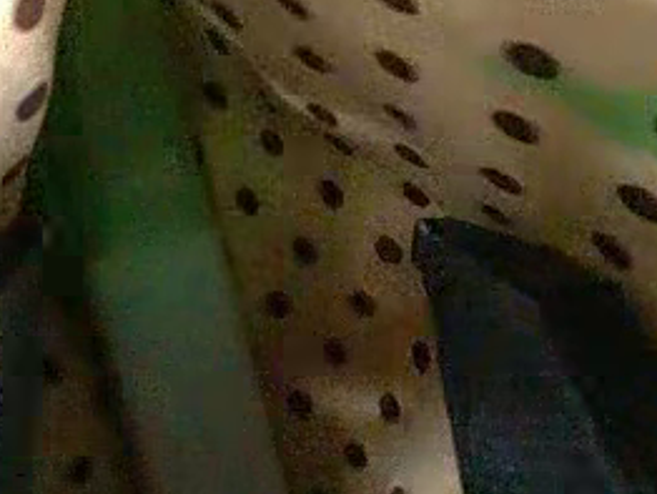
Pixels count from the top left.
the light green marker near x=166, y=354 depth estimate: 10.9 centimeters.
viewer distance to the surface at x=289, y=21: 8.4 centimeters.
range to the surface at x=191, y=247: 10.7 centimeters.
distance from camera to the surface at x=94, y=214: 10.2 centimeters.
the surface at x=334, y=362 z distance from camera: 11.7 centimeters.
